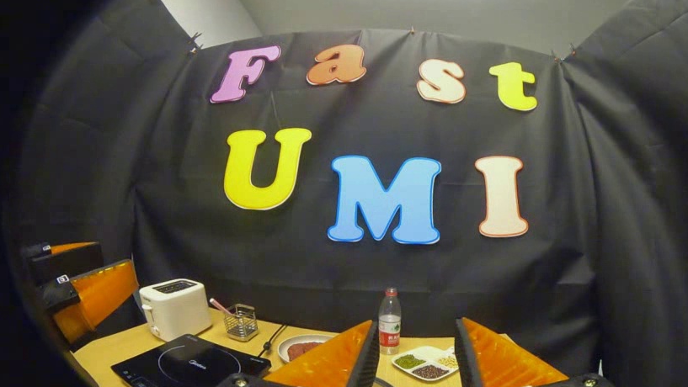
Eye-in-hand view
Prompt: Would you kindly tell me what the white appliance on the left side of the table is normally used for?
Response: Toasting slices of bread.

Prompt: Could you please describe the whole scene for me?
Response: A wooden-looking table stands in front of a black fabric backdrop, which has large colourful letters spelling "Fast UMI" on it. On the table are a white toaster, a black cooktop, a small metal basket, a plate of reddish food, a plastic bottle and a divided white dish holding small foods. Orange gripper fingers reach into view at the bottom, and similar orange parts are visible at the left.

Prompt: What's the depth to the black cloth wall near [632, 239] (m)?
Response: Approximately 0.372 m

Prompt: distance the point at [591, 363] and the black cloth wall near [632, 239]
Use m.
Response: Approximately 0.471 m

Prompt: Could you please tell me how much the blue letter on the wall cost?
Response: Sorry, the photo can't show its price.

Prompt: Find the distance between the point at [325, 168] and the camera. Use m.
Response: Approximately 0.864 m

